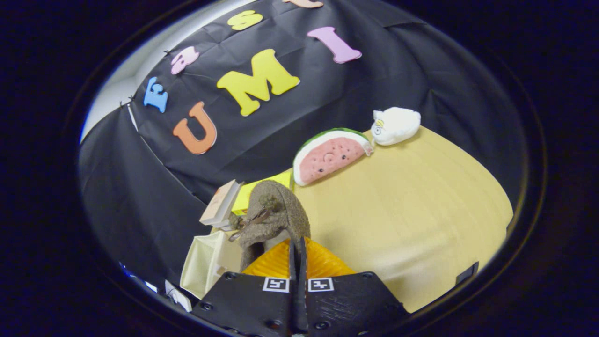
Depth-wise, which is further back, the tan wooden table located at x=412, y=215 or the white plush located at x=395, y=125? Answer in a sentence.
Between the white plush located at x=395, y=125 and the tan wooden table located at x=412, y=215, the one that lies farther from the camera is the white plush.
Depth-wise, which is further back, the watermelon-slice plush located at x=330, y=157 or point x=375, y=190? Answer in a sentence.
Between point x=375, y=190 and the watermelon-slice plush located at x=330, y=157, the one that lies farther from the camera is the watermelon-slice plush located at x=330, y=157.
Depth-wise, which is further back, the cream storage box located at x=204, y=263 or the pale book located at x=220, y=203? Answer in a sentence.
Between the pale book located at x=220, y=203 and the cream storage box located at x=204, y=263, the one that lies farther from the camera is the pale book.
